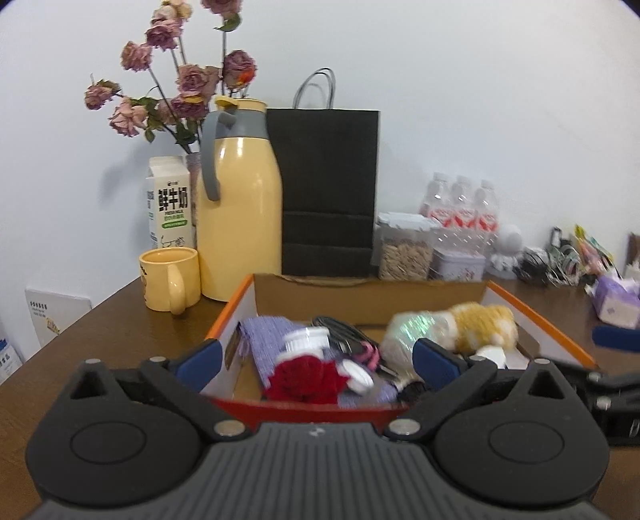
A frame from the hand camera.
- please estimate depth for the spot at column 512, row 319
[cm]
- The camera sees the spot at column 512, row 319 at a depth of 26.2 centimeters.
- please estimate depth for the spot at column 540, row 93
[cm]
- The camera sees the spot at column 540, row 93 at a depth of 54.8 centimeters.
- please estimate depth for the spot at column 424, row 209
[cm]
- The camera sees the spot at column 424, row 209 at a depth of 64.1 centimeters.
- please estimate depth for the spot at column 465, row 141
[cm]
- The camera sees the spot at column 465, row 141 at a depth of 60.8 centimeters.
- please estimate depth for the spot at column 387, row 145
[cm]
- The camera sees the spot at column 387, row 145 at a depth of 62.0 centimeters.
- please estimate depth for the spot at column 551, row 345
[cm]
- The camera sees the spot at column 551, row 345 at a depth of 22.9 centimeters.
